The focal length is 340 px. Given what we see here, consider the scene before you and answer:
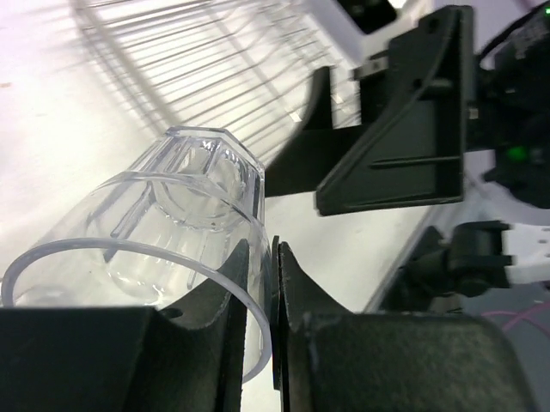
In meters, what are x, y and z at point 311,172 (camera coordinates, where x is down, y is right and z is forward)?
(-0.029, 0.025, 0.271)

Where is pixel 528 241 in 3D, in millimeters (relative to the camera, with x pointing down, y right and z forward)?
(39, 294, 394)

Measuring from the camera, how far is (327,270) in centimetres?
46.8

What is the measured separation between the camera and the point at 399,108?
6.74 inches

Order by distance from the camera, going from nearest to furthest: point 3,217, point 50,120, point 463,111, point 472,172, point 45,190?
point 463,111
point 3,217
point 45,190
point 50,120
point 472,172

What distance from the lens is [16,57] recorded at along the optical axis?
1.240ft

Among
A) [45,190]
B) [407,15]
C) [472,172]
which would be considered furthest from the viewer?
[472,172]

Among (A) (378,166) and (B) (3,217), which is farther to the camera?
(B) (3,217)

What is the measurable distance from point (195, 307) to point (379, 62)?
0.707 feet

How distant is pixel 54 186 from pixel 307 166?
0.891 ft

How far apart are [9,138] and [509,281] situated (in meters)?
0.580

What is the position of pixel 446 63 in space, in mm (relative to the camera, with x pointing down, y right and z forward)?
(-75, 86, 173)

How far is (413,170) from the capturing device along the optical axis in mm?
182

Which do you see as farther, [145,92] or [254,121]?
[254,121]

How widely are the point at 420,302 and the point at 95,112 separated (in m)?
0.515

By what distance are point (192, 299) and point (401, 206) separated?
0.430 feet

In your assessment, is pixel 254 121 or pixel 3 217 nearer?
pixel 3 217

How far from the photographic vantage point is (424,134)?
181 mm

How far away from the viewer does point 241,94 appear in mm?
506

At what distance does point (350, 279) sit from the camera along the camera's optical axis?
0.480m

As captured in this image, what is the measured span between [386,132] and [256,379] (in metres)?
0.316

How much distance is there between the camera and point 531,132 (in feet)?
0.822

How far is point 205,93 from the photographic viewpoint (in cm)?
47.9
